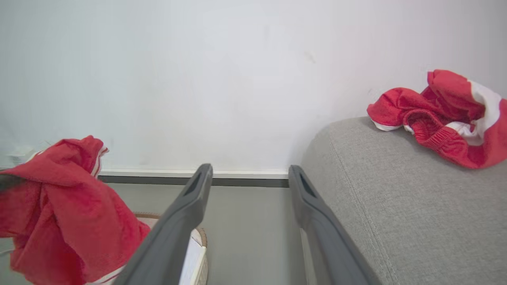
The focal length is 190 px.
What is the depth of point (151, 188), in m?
0.738
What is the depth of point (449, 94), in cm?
23.4
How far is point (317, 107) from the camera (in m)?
0.530
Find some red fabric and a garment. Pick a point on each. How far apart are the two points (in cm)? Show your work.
Red fabric: at (73, 226), depth ≈ 24.3 cm
Garment: at (453, 116), depth ≈ 24.3 cm
Gap across the image ≈ 52.4 cm
Depth gap = 24.3 - 24.3 = 0.0 cm
Distance = sqrt(gap across the image^2 + depth gap^2) = sqrt(52.4^2 + 0.0^2) = 52.4 cm
